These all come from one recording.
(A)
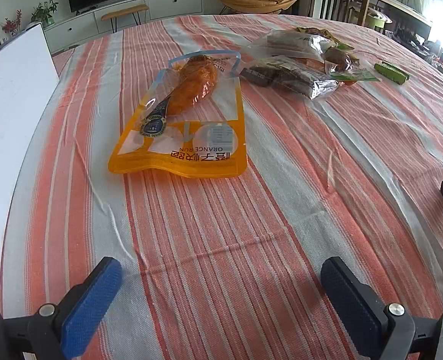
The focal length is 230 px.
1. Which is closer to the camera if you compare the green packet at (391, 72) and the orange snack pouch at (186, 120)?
the orange snack pouch
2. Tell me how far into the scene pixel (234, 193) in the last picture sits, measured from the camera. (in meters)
roughly 0.136 metres
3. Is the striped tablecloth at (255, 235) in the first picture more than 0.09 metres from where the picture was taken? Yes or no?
yes
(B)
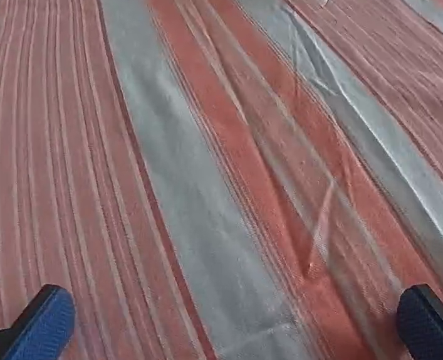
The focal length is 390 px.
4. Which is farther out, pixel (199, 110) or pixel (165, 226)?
pixel (199, 110)
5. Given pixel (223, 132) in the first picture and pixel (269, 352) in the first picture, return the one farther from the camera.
pixel (223, 132) in the first picture
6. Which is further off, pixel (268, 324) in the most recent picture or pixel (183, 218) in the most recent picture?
pixel (183, 218) in the most recent picture
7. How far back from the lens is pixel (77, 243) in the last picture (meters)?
roughly 0.124 metres
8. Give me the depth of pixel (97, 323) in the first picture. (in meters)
roughly 0.073 metres
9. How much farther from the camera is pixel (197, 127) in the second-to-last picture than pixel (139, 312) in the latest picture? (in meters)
0.051 metres
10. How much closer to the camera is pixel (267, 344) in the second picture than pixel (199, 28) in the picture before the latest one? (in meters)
0.254 metres
